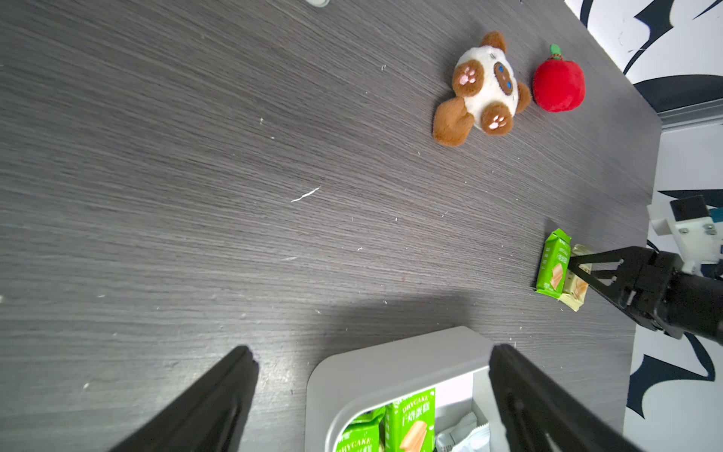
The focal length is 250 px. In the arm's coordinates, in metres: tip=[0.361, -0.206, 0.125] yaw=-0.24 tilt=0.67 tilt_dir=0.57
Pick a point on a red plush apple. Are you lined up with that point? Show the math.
Red plush apple: at (558, 83)
Where the gripper would land, going straight down: (296, 291)
Error right in the image ≈ 0.297 m
Error up in the image ≈ 0.198 m
Image right, in the arm's axes = (cos(yaw), sin(yaw)) = (cos(-0.24), sin(-0.24)) = (0.971, -0.238)
Image up, in the arm's axes = (-sin(yaw), cos(yaw)) = (0.238, 0.971)
Move = error right × image right + error up × image up = 0.297 × (0.971, -0.238) + 0.198 × (0.238, 0.971) = (0.336, 0.122) m
Target = tip + move = (0.361, -0.206) + (0.336, 0.122) = (0.697, -0.084) m
Distance to move = √(0.336² + 0.122²) = 0.357 m
Lined up (within 0.02 m)? 0.357 ≥ 0.02, so no
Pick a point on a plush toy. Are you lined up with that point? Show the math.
Plush toy: at (485, 106)
Where the gripper would land, going straight down: (296, 291)
Error right in the image ≈ 0.168 m
Error up in the image ≈ 0.149 m
Image right, in the arm's axes = (cos(yaw), sin(yaw)) = (cos(-0.24), sin(-0.24)) = (0.971, -0.238)
Image up, in the arm's axes = (-sin(yaw), cos(yaw)) = (0.238, 0.971)
Move = error right × image right + error up × image up = 0.168 × (0.971, -0.238) + 0.149 × (0.238, 0.971) = (0.199, 0.105) m
Target = tip + move = (0.361, -0.206) + (0.199, 0.105) = (0.560, -0.101) m
Distance to move = √(0.199² + 0.105²) = 0.225 m
Lined up (within 0.02 m)? 0.225 ≥ 0.02, so no
